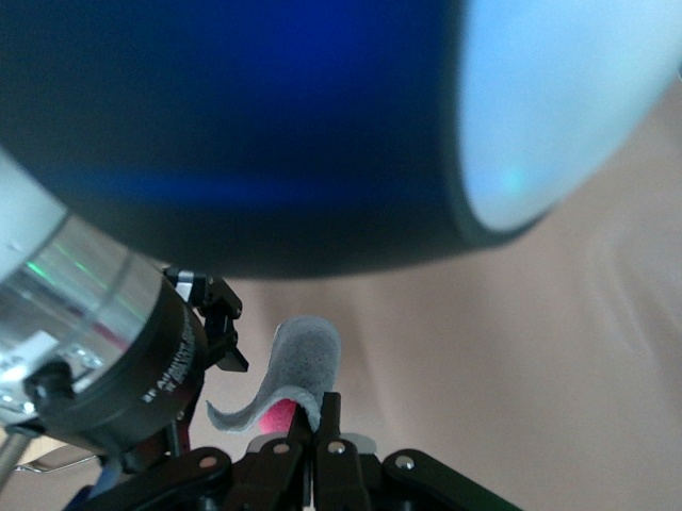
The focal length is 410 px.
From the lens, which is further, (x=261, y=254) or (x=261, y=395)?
(x=261, y=395)

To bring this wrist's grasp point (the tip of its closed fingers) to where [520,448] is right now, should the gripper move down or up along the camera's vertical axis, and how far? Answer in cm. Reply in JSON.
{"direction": "down", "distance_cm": 17.0}

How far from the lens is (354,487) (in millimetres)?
94

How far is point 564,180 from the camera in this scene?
19.7 centimetres

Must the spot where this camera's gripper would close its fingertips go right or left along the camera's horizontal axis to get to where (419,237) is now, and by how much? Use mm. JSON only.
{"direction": "right", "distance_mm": 35}

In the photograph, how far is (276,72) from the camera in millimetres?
90

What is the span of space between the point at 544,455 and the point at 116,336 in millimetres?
527

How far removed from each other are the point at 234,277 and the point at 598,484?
56.3cm

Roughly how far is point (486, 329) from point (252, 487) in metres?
0.493

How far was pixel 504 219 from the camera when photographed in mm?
166

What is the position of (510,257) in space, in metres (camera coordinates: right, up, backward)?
(0.230, 0.004, -0.569)

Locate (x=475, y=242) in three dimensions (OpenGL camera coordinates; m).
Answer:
(0.051, 0.007, -0.160)

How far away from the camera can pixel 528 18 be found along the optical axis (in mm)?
115

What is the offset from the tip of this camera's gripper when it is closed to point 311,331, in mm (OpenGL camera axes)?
(-5, 30, -24)

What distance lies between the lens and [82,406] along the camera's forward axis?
0.153 metres

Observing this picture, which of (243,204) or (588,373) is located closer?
(243,204)

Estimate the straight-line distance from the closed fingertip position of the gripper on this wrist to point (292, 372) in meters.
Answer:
0.020

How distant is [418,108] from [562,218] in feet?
1.857

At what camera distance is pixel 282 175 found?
0.107m

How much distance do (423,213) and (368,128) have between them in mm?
36

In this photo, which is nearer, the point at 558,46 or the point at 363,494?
the point at 363,494

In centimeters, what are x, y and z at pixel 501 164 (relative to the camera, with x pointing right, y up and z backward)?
(5.4, 3.3, -14.2)

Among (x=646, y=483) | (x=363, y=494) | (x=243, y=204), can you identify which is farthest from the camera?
(x=646, y=483)

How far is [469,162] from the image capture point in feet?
0.423

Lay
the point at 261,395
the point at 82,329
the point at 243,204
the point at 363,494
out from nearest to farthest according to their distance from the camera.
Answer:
1. the point at 363,494
2. the point at 243,204
3. the point at 82,329
4. the point at 261,395

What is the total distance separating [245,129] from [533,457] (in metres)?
0.551

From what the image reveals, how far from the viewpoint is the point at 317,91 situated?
0.094m
